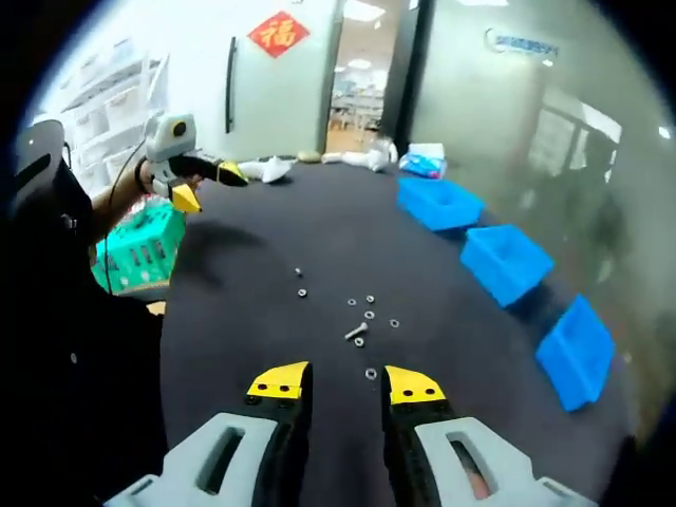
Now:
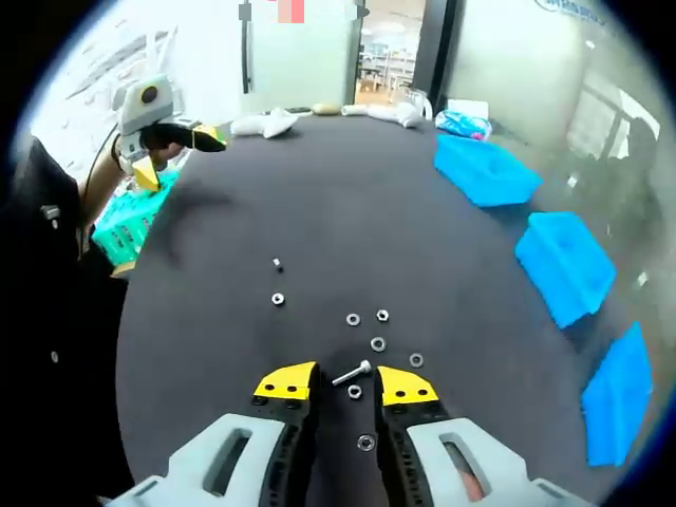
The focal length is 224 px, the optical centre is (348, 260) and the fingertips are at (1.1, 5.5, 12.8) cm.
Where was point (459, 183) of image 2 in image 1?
[417, 214]
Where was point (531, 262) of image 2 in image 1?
[474, 266]
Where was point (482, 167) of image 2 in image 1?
[434, 201]
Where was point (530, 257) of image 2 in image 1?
[473, 262]
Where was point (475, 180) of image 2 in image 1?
[429, 210]
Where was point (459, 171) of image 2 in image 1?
[416, 205]
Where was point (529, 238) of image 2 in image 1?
[470, 248]
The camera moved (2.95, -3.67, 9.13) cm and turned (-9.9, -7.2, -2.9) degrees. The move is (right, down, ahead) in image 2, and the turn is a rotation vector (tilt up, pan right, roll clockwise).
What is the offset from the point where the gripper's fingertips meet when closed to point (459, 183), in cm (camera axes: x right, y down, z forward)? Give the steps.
Match in image 1: (417, 214)
Lens distortion: too large to triangulate
Estimated depth ≈ 27.1 cm
Right of the camera ≈ 15.5 cm
Down from the camera ≈ -10.8 cm
Offset = (right, down, depth) - fingertips = (15.5, -10.8, 27.1) - (1.1, 5.5, 12.8) = (14.4, -16.3, 14.3) cm
Between the fingers? no
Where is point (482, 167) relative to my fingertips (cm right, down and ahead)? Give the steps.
Match in image 1: (434, 201)
Lens distortion: too large to triangulate
Estimated depth ≈ 22.4 cm
Right of the camera ≈ 16.5 cm
Down from the camera ≈ -11.6 cm
Offset = (right, down, depth) - fingertips = (16.5, -11.6, 22.4) - (1.1, 5.5, 12.8) = (15.4, -17.1, 9.6) cm
Between the fingers? no
